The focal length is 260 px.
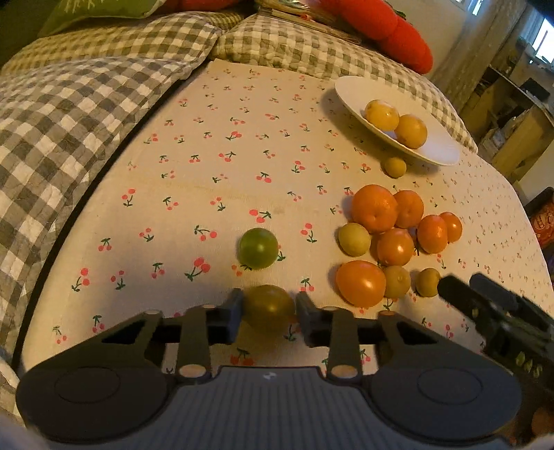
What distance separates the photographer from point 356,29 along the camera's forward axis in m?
0.413

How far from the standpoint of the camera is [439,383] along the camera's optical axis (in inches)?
1.78

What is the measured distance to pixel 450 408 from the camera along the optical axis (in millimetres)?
36

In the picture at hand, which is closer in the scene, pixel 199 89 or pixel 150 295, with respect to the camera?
pixel 150 295

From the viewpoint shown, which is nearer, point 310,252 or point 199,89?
point 310,252

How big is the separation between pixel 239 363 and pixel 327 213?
0.146 metres

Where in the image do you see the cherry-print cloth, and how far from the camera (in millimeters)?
(208, 166), 226 millimeters

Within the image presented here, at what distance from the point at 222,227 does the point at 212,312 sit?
3.90 inches

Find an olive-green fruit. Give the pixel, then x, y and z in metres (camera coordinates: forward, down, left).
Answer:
(269, 306), at (0.146, 0.040, 0.000)

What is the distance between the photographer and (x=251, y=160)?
242 mm

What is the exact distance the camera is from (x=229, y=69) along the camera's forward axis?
0.351 metres

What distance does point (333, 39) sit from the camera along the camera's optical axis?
1.302 ft

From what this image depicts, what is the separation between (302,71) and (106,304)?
1.456ft

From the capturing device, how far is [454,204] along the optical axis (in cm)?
28.8

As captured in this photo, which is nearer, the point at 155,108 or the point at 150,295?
the point at 150,295

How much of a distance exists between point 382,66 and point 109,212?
51.1 centimetres

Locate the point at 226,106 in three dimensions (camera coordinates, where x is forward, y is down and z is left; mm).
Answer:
(287, -161, 52)

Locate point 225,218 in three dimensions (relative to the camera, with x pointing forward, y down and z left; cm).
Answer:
(20.0, -1.4, 3.3)

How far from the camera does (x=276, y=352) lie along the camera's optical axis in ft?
0.502
